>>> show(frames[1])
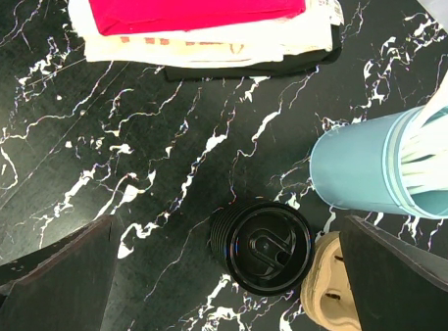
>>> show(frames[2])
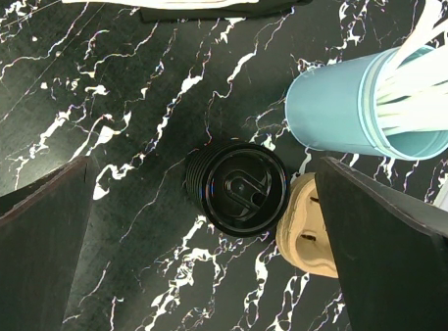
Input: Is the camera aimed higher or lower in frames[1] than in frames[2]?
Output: Higher.
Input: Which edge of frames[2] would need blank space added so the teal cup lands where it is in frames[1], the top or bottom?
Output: Top.
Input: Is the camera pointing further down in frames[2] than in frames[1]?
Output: Yes.
